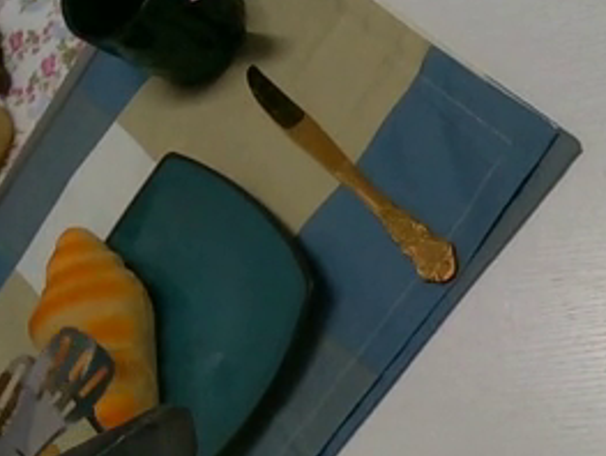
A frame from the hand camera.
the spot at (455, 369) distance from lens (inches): 19
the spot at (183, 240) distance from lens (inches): 24
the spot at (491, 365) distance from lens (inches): 19
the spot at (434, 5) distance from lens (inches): 22
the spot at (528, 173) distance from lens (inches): 19
